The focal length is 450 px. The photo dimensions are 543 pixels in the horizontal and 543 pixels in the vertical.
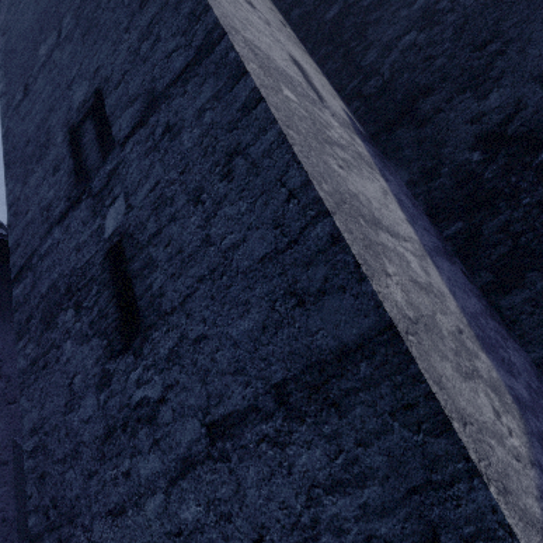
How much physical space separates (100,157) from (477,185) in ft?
11.2

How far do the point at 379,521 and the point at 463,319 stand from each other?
4.88ft

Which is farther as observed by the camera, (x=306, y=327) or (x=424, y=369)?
(x=306, y=327)

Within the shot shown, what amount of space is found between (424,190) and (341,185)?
6.97ft

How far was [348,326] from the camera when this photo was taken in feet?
6.76

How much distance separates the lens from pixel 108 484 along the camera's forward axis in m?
2.97

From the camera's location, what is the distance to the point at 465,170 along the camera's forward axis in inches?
169

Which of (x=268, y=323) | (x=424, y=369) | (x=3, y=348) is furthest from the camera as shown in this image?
(x=3, y=348)

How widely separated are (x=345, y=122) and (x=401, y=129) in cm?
78

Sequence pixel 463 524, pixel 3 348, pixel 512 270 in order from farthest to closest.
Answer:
pixel 3 348 > pixel 512 270 > pixel 463 524

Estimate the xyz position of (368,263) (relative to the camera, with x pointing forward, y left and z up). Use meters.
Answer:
(2.17, -0.46, 0.04)

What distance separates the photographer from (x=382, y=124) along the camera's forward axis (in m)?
4.93

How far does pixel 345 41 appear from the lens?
214 inches

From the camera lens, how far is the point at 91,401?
325cm

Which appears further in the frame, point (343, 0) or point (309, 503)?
point (343, 0)

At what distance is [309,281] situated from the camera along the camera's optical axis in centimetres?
223

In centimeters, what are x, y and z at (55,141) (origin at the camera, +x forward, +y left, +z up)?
(448, 224, 135)

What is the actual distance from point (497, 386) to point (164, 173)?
2464 mm

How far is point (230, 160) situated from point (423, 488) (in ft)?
6.47

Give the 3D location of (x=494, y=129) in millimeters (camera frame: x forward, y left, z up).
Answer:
(4179, -2036, 1307)

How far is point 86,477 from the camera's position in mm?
3138

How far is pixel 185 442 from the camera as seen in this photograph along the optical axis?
2583mm

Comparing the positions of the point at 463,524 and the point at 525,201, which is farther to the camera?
the point at 525,201
